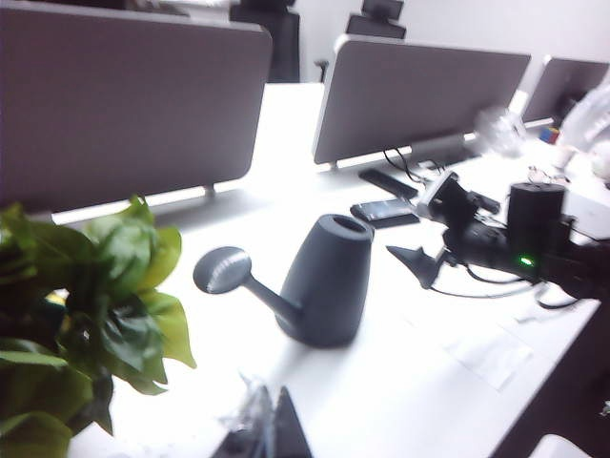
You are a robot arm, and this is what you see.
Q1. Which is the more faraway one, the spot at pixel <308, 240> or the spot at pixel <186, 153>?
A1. The spot at pixel <186, 153>.

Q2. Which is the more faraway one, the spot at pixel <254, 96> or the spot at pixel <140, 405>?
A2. The spot at pixel <254, 96>.

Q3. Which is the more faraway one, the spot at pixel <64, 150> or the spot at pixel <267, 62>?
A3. The spot at pixel <267, 62>.

